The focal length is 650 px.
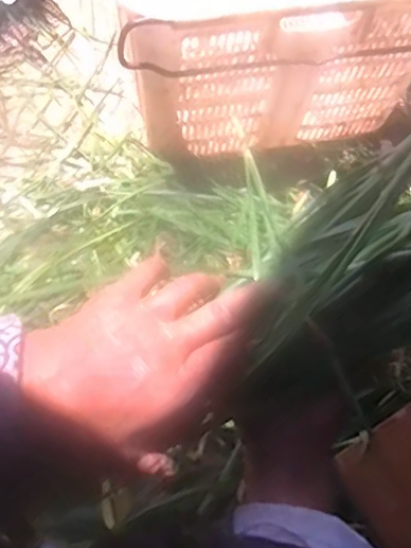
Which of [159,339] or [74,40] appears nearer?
[159,339]

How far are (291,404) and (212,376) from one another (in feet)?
0.227

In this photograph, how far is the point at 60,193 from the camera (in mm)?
986

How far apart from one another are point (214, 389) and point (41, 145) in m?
0.750

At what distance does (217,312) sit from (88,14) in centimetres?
96.3

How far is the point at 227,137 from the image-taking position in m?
0.983

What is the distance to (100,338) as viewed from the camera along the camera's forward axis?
35.5 cm

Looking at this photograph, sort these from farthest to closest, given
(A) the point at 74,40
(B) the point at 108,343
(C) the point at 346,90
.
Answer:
(A) the point at 74,40
(C) the point at 346,90
(B) the point at 108,343

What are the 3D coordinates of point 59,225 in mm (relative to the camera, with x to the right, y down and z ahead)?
(-213, -72, 930)

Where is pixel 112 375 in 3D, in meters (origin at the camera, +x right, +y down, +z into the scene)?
(-0.050, 0.053, 0.349)

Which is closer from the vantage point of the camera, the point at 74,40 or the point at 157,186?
the point at 157,186

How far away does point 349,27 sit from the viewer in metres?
0.788

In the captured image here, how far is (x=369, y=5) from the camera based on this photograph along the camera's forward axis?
754 millimetres

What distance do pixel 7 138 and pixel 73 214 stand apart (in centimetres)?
21.3

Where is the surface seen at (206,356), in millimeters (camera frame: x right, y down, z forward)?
(0, 47, 378)

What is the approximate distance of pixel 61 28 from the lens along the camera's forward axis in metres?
1.144

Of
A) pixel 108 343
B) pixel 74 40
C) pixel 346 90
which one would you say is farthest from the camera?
pixel 74 40

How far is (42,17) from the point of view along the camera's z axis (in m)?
1.139

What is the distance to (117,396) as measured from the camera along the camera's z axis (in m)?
0.347

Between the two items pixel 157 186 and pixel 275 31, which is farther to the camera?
pixel 157 186

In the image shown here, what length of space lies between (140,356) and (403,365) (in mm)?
467

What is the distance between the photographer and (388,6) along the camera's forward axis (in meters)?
0.762

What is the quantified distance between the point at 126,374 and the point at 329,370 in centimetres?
14.0
